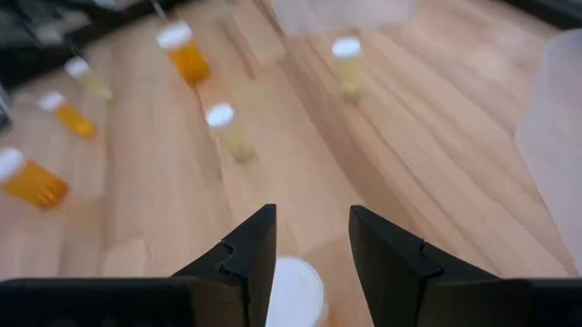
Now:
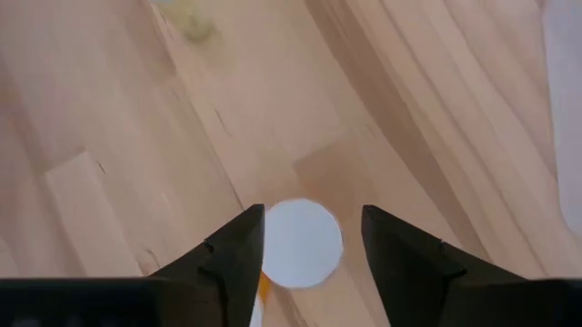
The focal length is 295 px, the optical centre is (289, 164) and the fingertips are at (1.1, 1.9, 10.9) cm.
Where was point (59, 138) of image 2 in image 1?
[128, 226]
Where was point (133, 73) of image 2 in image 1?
[193, 183]
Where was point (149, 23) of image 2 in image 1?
[213, 152]
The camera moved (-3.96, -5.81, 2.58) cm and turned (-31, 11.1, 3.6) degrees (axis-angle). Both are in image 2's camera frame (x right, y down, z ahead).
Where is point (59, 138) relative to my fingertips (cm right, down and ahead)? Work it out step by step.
Same point in image 1: (128, 226)
Lens distortion: small
With the camera's turn undone = (128, 226) rotated by (31, -11.1, -3.6) degrees = (37, 73)
Parallax in y = 73 - 138 = -65 px
Pixels from centre = 73 - 164 = -91 px
Depth = (focal length · move down - pixels from centre · move ahead) / parallax = (295 · (-5.81) - (-91) · 2.58) / (-65) = (-1713.95 - (-234.78)) / (-65) = -1479.17 / (-65) = 22.8 cm
Right of the camera = (x - centre x) · depth / focal length = (59 - 289) · 22.8 / 295 = -17.8 cm
Down from the camera = (y - centre y) · depth / focal length = (138 - 164) · 22.8 / 295 = -2.0 cm
From the fingertips = (right, down, depth) - fingertips = (-17.8, -2.0, 22.8) - (1.1, 1.9, 10.9) = (-18.9, -3.9, 11.9) cm
Is that point where the fingertips would close? no
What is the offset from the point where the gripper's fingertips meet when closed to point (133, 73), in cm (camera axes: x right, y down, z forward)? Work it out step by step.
Same point in image 1: (193, 183)
Lens distortion: small
With the camera's turn undone = (193, 183) rotated by (31, -11.1, -3.6) degrees = (102, 15)
Parallax in y = 15 - 73 = -58 px
Pixels from centre = 15 - 164 = -149 px
Depth = (focal length · move down - pixels from centre · move ahead) / parallax = (295 · (-5.81) - (-149) · 2.58) / (-58) = (-1713.95 - (-384.42)) / (-58) = -1329.53 / (-58) = 22.9 cm
Right of the camera ≈ -12.2 cm
Down from the camera ≈ -7.2 cm
From the fingertips = (right, down, depth) - fingertips = (-12.2, -7.2, 22.9) - (1.1, 1.9, 10.9) = (-13.3, -9.1, 12.0) cm
Is that point where the fingertips would close? no
